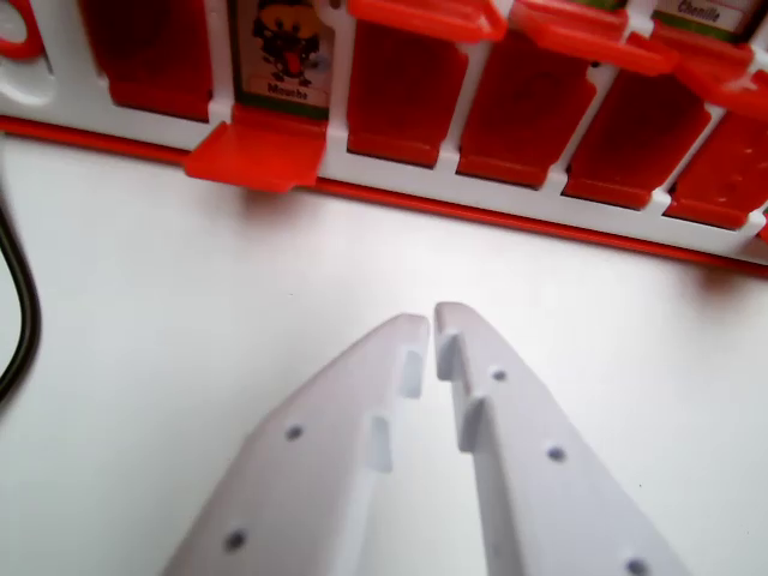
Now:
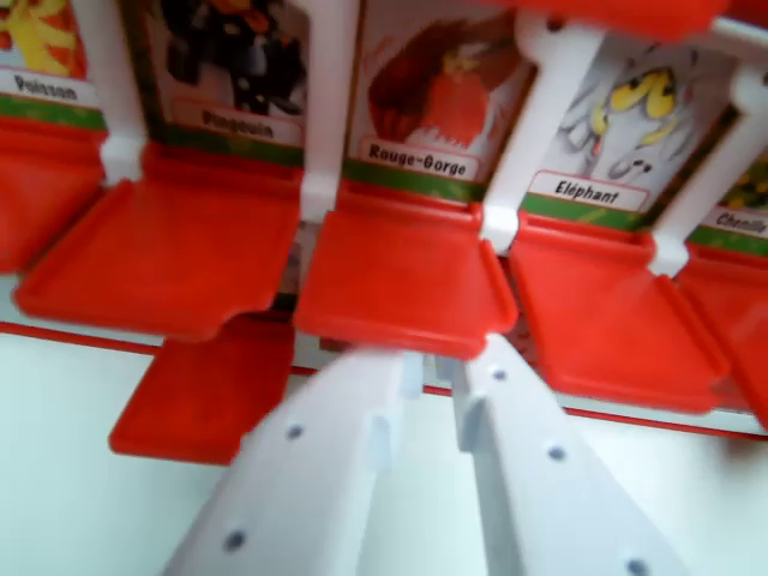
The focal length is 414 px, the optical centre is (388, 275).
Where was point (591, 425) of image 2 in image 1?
[577, 255]
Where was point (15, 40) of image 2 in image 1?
out of view
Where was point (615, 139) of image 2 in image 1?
out of view
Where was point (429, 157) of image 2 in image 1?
out of view
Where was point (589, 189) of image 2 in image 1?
out of view
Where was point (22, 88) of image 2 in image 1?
out of view
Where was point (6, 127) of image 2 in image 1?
out of view
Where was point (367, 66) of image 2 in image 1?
out of view
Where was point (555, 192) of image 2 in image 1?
out of view
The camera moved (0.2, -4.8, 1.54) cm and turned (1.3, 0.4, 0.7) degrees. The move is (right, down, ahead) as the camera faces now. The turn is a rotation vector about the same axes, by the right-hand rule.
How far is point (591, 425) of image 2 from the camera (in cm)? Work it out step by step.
Match in image 1: (577, 255)
Lens distortion: small
With the camera's turn undone = (577, 255) rotated by (-1.3, -0.4, -0.7) degrees = (573, 262)
Shift in y = 262 - 425 = -163 px
Pixels from centre = 262 - 275 = -13 px
Depth = (focal length * move down - pixels from centre * move ahead) / shift = (414 * (-4.8) - (-13) * 1.54) / (-163) = (-1987.2 - (-20.02)) / (-163) = -1967.18 / (-163) = 12.1 cm
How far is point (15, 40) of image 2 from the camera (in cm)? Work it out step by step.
Match in image 1: out of view, so can't triangulate
Estimated depth ≈ 6.2 cm
